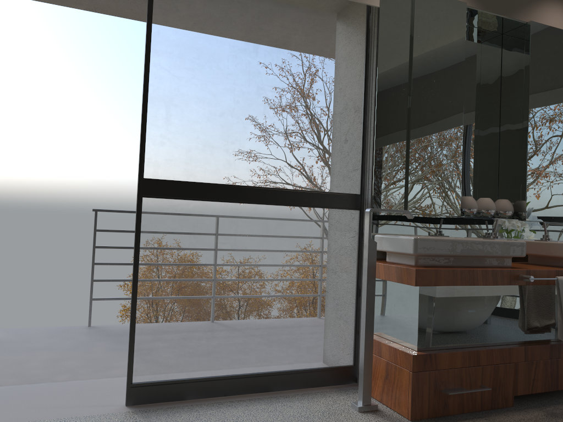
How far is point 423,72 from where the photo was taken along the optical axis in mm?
2883

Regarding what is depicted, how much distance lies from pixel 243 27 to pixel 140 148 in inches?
247

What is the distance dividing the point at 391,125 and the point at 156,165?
275cm

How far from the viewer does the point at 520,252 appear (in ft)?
8.64

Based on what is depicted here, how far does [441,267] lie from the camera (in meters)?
2.46

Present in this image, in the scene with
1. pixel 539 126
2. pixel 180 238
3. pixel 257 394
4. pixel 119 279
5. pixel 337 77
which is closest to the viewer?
pixel 257 394

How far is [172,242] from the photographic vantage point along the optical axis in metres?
4.75

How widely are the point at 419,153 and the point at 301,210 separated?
6.76 ft

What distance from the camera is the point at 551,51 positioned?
330 centimetres

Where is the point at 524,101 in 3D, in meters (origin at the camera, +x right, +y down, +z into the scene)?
(1.62, -0.70, 3.25)

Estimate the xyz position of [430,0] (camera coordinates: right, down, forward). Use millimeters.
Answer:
(892, -1231, 2914)

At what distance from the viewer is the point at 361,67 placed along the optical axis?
7.36m

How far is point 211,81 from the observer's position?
4.96m

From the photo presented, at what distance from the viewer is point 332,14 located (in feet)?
25.9

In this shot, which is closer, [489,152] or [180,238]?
[489,152]

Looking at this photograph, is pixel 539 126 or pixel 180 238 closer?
pixel 539 126

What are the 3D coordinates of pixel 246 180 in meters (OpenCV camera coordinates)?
(-0.35, -0.26, 4.88)

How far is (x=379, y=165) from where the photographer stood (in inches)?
109

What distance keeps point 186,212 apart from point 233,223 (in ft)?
1.55

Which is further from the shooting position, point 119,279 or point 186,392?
point 119,279

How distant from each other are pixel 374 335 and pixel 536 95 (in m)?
1.96

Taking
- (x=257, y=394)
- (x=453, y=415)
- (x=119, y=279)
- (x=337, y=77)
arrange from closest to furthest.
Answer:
(x=453, y=415) → (x=257, y=394) → (x=119, y=279) → (x=337, y=77)

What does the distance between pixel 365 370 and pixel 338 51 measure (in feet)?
19.2
